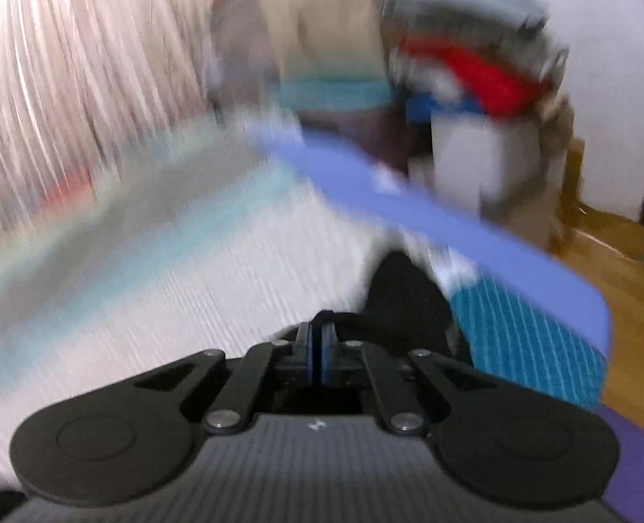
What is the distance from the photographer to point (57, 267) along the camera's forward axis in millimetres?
500

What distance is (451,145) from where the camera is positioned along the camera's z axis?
15.76 inches

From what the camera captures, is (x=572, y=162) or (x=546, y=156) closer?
(x=546, y=156)

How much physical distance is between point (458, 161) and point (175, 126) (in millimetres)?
1092

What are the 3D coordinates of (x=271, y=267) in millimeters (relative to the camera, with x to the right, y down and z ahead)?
(-77, 10, 467)

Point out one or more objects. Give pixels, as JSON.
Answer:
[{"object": "wooden floor", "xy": [614, 272]}, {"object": "pants", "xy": [405, 296]}]

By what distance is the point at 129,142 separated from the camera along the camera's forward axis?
3.218 feet

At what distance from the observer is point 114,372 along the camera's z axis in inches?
14.33

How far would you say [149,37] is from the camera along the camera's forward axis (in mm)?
818

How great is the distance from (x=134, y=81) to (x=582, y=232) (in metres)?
1.856

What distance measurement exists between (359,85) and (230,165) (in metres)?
0.328

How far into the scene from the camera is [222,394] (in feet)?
0.211

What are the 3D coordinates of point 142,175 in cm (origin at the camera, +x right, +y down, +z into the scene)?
(-51.2, -24.6, 75.9)

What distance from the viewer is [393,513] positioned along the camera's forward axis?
0.034m

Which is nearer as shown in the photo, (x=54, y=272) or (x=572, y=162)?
(x=54, y=272)

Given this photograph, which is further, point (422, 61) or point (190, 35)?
point (190, 35)

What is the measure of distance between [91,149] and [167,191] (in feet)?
2.225

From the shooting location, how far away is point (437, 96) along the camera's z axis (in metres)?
0.365
